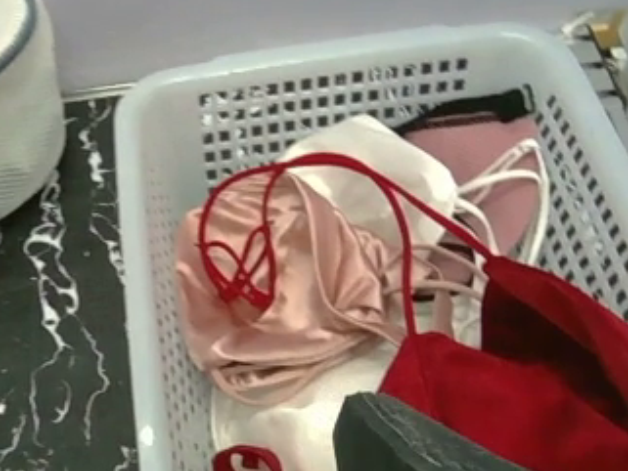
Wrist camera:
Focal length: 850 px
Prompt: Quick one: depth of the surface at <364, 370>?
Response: Somewhere near 45.5 cm.

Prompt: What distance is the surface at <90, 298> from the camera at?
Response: That's 53.8 cm.

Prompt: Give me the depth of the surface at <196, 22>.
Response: It's roughly 64.6 cm from the lens.

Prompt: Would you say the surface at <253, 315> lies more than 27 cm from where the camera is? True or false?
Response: True

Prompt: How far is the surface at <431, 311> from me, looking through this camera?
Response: Its depth is about 46.5 cm.

